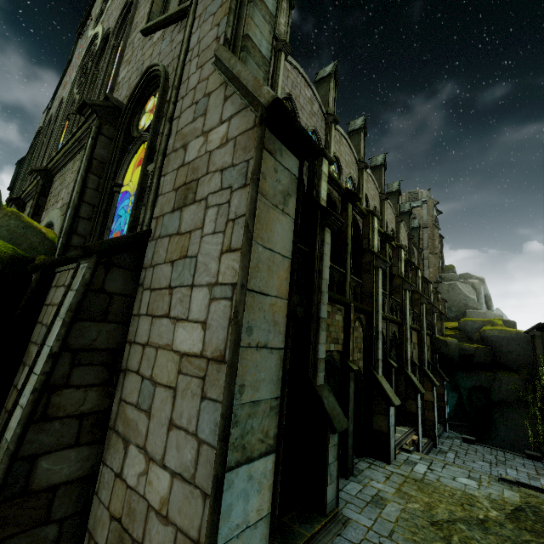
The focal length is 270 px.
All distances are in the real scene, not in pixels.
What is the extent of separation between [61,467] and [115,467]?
65 cm

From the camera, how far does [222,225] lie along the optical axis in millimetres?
3535

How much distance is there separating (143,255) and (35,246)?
457 cm

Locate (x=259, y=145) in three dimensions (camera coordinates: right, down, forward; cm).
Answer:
(-15, -150, 324)

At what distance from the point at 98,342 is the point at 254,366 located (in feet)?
8.60

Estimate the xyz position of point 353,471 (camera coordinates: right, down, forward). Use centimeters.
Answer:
(312, 767, 1047)

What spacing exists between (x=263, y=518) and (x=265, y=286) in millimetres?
2462

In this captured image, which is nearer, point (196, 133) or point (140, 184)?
point (196, 133)

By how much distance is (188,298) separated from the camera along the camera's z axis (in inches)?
141

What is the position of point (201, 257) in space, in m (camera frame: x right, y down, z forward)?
(-0.95, -0.20, 3.63)

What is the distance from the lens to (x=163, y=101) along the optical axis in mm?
6062

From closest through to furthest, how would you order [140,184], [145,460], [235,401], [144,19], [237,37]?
[235,401] → [145,460] → [237,37] → [140,184] → [144,19]

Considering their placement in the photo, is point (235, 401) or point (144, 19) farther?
point (144, 19)

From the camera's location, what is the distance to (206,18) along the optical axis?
18.2 feet

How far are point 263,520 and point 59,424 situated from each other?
288cm

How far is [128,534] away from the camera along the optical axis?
10.4 feet

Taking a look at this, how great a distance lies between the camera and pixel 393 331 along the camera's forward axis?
17.4 m

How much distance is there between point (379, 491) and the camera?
9.48 m

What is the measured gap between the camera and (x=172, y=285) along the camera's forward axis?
3.90 m

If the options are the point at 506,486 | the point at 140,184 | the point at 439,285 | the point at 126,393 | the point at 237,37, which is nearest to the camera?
the point at 126,393

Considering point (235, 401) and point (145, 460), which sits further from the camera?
point (145, 460)

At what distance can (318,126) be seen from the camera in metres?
18.1

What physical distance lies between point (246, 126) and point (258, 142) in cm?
68
